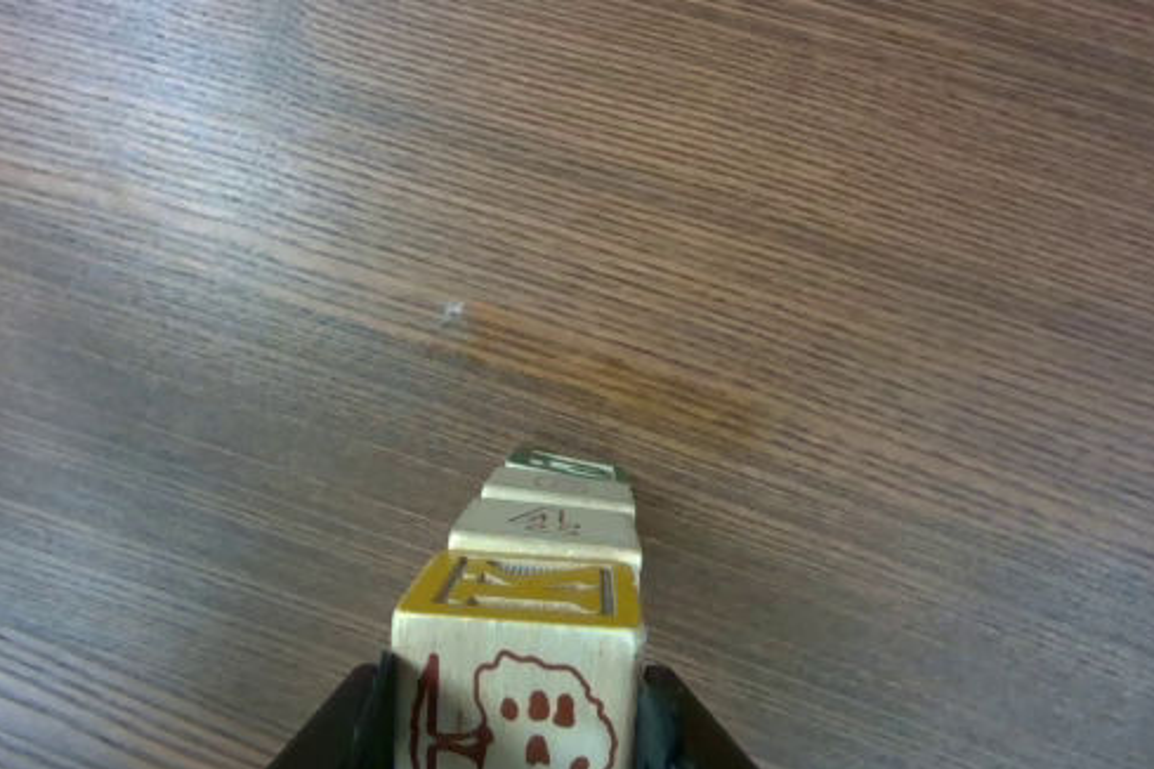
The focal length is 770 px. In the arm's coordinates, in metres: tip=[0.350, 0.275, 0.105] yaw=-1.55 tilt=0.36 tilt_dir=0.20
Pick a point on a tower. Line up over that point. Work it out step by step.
Tower: at (543, 531)
Where the gripper would land: (515, 703)
Gap right in the picture ≈ 0.002 m
Gap up in the picture ≈ 0.014 m
Picture right, in the arm's axes = (cos(yaw), sin(yaw)) = (cos(-1.55), sin(-1.55)) = (0.021, -1.000)
Picture up, in the arm's axes = (-sin(yaw), cos(yaw)) = (1.000, 0.021)
Move = gap right × picture right + gap up × picture up = 0.002 × (0.021, -1.000) + 0.014 × (1.000, 0.021) = (0.014, -0.002) m
Target = tip + move = (0.350, 0.275) + (0.014, -0.002) = (0.364, 0.273) m
Distance to move = √(0.014² + (-0.002)²) = 0.014 m
Lined up before moving (within 0.02 m)? 0.014 < 0.02, so yes
